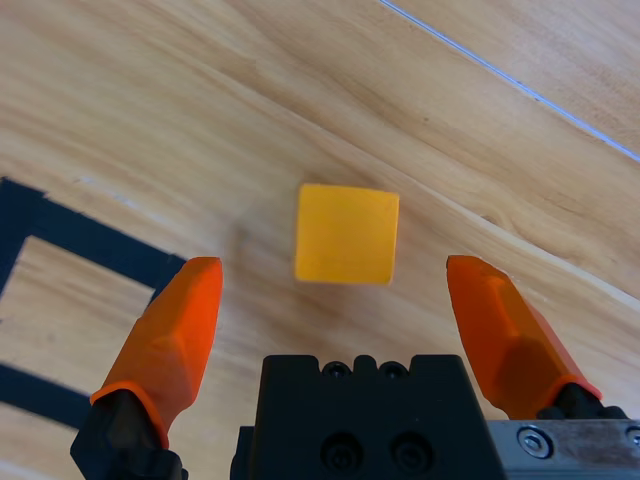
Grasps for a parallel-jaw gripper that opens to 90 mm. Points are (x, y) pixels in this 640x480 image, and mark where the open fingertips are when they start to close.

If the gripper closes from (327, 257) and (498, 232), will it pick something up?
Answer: No

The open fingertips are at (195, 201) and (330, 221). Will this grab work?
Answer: No

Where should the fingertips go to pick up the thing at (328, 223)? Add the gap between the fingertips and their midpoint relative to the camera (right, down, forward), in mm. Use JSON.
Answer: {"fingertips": [[270, 227], [401, 234]], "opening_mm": 63, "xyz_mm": [8, -8, 186]}

